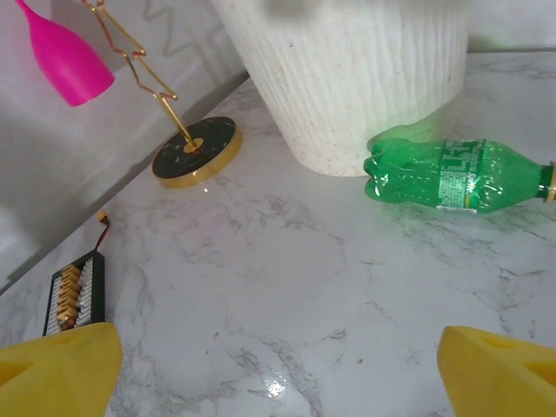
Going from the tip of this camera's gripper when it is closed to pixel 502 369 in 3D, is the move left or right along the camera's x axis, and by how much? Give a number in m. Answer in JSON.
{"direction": "right", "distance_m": 0.045}

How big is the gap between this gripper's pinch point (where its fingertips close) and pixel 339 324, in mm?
203

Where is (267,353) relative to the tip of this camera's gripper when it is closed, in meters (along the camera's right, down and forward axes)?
(-0.010, 0.084, 0.196)

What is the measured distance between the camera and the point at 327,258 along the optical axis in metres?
0.330

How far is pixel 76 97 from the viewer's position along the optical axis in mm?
496

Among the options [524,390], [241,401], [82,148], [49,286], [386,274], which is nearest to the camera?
[524,390]

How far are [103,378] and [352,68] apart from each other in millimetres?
279

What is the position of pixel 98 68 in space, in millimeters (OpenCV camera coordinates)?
(-264, -211, 499)

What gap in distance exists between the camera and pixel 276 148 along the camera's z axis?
489 millimetres

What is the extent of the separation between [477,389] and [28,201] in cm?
66.7

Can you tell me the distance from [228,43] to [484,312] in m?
0.705

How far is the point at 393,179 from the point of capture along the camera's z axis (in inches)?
11.91

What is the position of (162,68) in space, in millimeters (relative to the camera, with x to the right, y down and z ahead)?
(-221, -275, 654)

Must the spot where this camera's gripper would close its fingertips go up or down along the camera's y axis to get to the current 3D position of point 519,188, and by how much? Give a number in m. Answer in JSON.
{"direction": "up", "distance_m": 0.053}

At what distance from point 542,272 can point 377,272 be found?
0.392 ft

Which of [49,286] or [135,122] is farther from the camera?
[135,122]

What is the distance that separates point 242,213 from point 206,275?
9.0cm

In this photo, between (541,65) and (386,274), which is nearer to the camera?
(386,274)

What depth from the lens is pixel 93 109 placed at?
0.589 m

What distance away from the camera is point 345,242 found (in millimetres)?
334

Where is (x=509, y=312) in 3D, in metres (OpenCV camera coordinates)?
(0.165, 0.072, 0.241)

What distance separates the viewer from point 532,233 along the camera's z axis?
0.891ft

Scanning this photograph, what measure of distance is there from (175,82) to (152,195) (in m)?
0.277

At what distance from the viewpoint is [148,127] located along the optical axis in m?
0.666

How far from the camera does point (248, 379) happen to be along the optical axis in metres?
0.279

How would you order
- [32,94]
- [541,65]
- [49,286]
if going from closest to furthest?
[541,65], [49,286], [32,94]

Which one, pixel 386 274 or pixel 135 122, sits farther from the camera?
pixel 135 122
